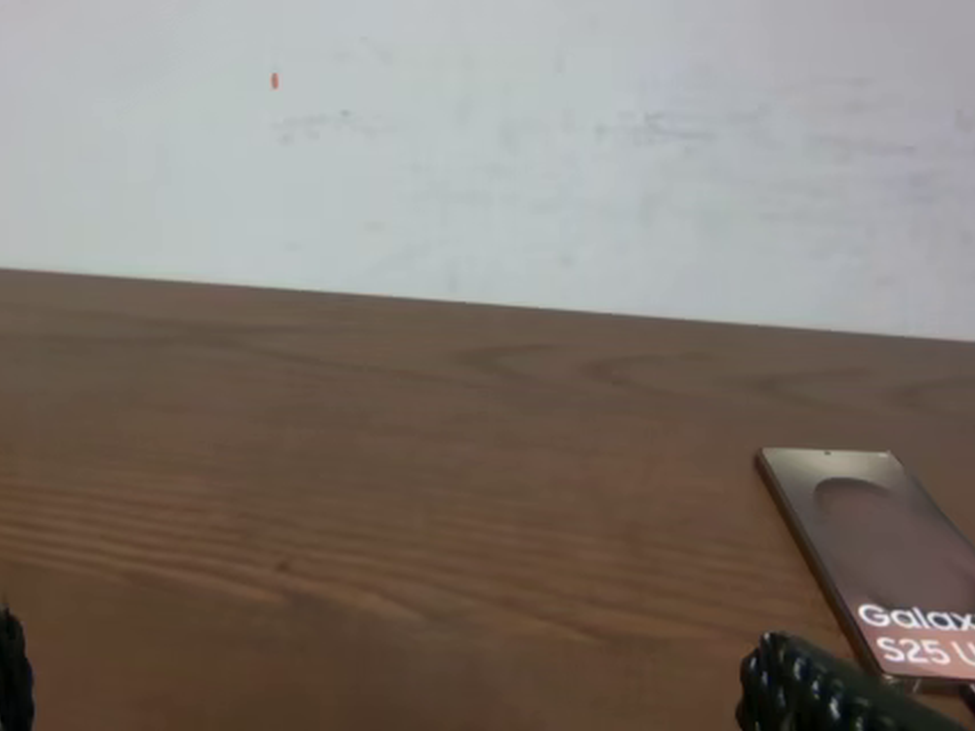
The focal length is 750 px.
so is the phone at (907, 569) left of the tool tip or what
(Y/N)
N
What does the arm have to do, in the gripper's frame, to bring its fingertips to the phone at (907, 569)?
right by 234 millimeters; down by 142 millimeters; forward by 202 millimeters
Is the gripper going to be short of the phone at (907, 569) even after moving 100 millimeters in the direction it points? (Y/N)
Y
